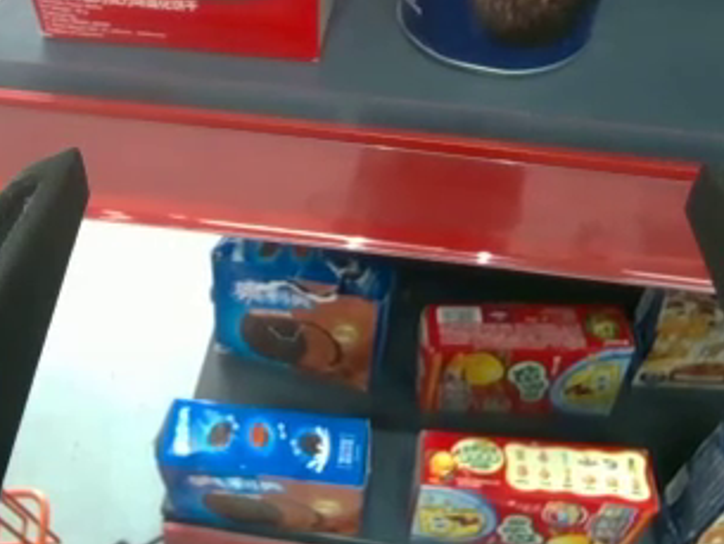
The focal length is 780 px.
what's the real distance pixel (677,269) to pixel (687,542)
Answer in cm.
32.9

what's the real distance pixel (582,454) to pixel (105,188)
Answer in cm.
36.1

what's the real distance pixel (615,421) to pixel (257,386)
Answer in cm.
27.2

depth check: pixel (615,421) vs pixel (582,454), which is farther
pixel (615,421)

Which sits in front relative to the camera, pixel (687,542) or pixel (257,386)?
pixel (687,542)

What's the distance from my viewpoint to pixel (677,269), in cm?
24.6

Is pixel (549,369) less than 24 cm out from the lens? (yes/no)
No

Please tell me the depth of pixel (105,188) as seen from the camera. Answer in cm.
25.2

